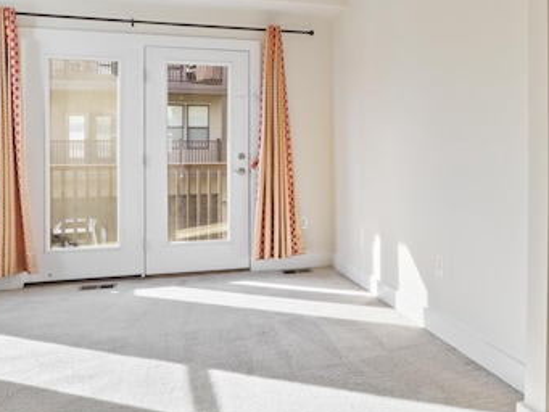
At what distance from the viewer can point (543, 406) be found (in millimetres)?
2142

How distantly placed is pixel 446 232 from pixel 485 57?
1070 mm

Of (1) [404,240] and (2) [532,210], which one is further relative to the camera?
(1) [404,240]

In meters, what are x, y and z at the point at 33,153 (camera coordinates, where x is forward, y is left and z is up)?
(5.13, 1.94, 0.45)

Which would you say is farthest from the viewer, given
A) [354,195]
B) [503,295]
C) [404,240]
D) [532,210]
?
[354,195]

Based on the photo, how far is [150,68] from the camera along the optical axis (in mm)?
5247

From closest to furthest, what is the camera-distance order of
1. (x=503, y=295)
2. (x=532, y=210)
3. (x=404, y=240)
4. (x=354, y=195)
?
(x=532, y=210) < (x=503, y=295) < (x=404, y=240) < (x=354, y=195)

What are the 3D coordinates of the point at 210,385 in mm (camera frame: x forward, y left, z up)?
(2967, 293, -857)

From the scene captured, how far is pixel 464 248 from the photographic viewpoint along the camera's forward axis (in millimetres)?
3181

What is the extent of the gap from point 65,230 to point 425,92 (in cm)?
332

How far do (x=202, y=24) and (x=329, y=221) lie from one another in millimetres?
2141

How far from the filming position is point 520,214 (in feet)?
8.62

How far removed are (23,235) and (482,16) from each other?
13.0 feet

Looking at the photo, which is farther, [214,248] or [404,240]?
[214,248]

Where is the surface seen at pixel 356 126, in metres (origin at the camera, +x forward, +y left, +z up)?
(4.86, -0.70, 0.68)

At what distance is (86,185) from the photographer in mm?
5276

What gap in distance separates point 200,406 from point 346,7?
356 cm

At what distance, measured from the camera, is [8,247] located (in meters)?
4.99

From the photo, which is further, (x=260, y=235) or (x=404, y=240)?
(x=260, y=235)

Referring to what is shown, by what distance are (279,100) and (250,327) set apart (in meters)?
2.28

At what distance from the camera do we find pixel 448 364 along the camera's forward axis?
9.99 feet

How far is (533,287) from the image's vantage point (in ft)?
7.18

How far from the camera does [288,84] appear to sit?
541cm
